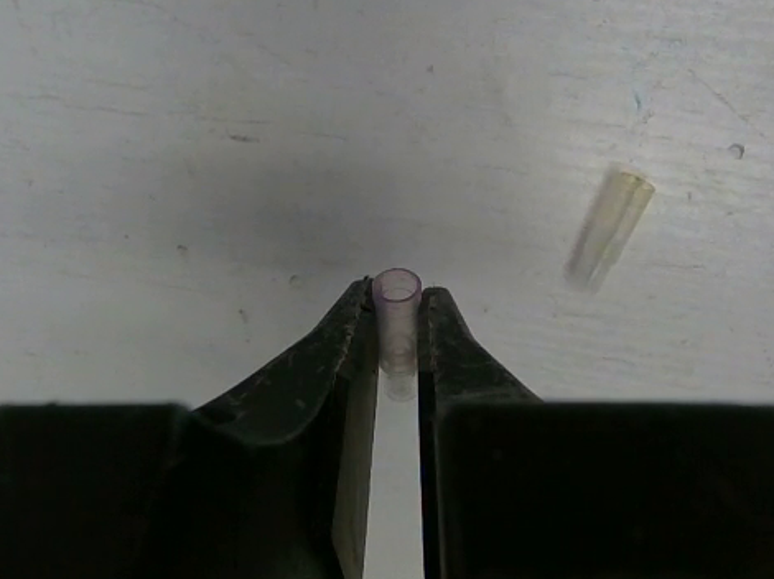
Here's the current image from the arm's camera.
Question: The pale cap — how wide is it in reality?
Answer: It's about 1.3 centimeters across.

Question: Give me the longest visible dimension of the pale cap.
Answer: around 3.6 centimeters

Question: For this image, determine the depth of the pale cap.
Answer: Depth: 17.3 centimeters.

